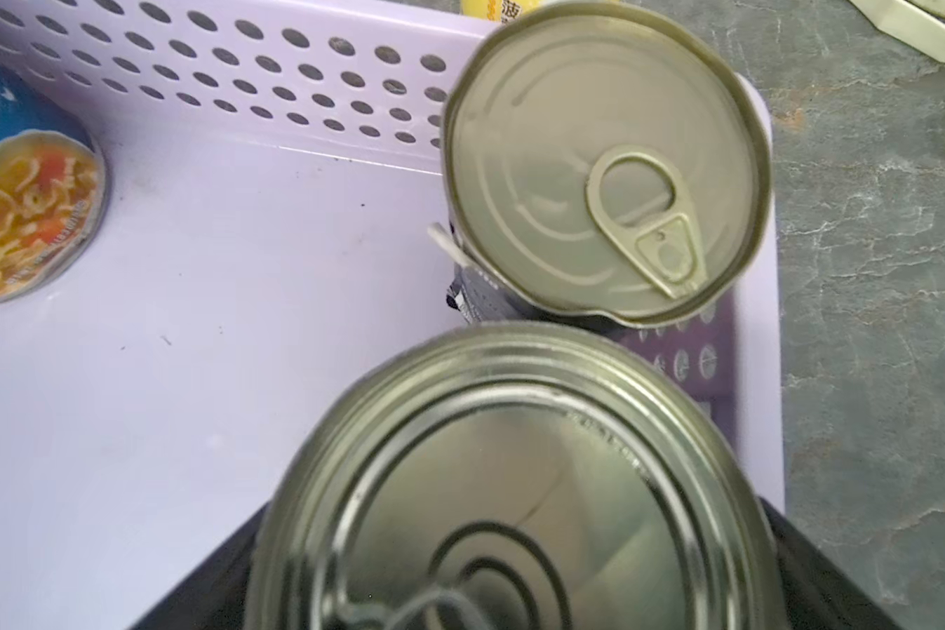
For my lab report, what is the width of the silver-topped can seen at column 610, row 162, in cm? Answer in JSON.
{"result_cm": 7.2}

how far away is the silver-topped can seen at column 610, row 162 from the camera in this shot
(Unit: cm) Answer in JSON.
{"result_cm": 10.2}

